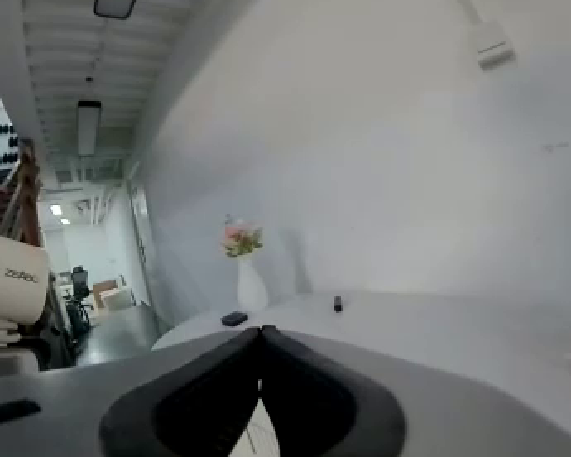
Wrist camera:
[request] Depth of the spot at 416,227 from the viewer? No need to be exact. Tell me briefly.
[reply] Approximately 645 mm.
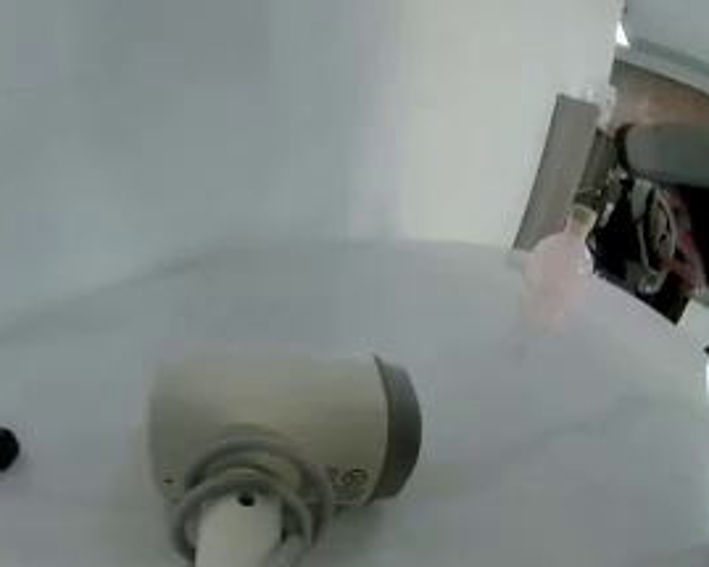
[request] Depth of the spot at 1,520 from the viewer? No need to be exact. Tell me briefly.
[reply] Approximately 120 mm.
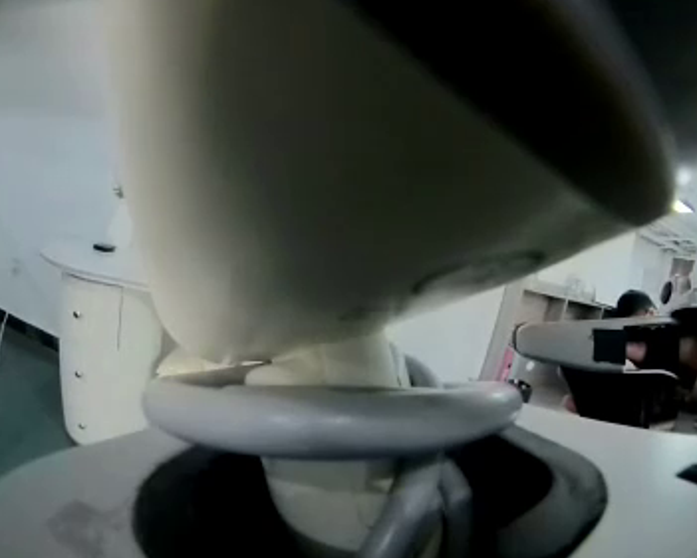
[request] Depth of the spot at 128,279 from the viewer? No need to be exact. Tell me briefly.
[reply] Approximately 775 mm.
